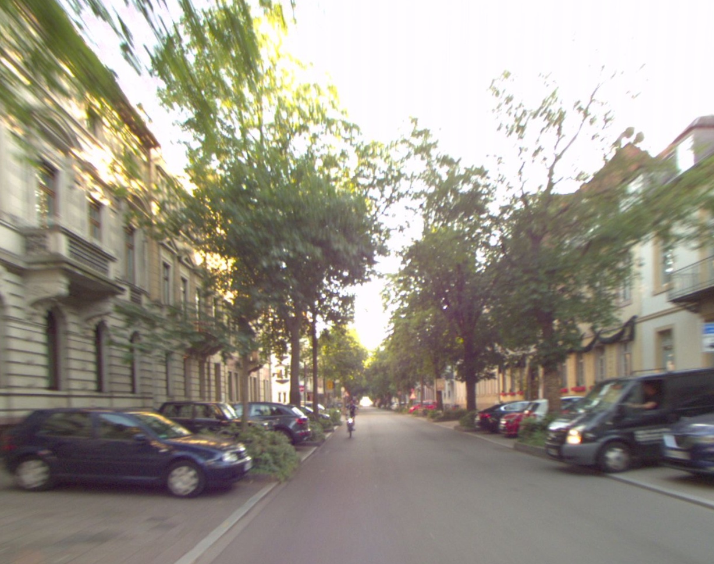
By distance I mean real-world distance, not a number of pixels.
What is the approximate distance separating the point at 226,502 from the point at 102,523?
2102 mm

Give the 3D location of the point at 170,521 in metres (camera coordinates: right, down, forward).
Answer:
(-2.70, 3.42, 7.04)

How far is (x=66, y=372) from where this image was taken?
577 inches

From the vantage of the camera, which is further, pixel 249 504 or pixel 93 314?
pixel 93 314

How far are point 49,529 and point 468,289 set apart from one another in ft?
76.5

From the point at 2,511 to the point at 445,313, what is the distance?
2093 cm

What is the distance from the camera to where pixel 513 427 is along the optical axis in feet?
65.1

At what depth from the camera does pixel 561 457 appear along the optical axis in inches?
405

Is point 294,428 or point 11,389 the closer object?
point 11,389

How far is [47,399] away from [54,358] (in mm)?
1534

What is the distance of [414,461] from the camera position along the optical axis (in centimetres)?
1427

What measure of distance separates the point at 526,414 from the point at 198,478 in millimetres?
13363

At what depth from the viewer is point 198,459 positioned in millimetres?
8000

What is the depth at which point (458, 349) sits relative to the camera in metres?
28.9

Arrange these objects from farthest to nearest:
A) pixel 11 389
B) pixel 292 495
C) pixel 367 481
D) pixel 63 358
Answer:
pixel 63 358 > pixel 11 389 > pixel 367 481 > pixel 292 495

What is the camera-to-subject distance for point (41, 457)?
807 centimetres

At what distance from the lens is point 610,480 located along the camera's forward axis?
32.1 feet

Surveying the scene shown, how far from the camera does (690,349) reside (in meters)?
18.6

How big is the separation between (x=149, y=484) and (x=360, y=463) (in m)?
7.20

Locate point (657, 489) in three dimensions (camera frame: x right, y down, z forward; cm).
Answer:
(533, 363, 880)

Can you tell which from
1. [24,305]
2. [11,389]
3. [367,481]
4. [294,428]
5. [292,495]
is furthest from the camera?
[294,428]

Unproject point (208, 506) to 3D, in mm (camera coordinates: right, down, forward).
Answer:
(-2441, 3627, 8050)

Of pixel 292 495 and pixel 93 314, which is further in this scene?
pixel 93 314
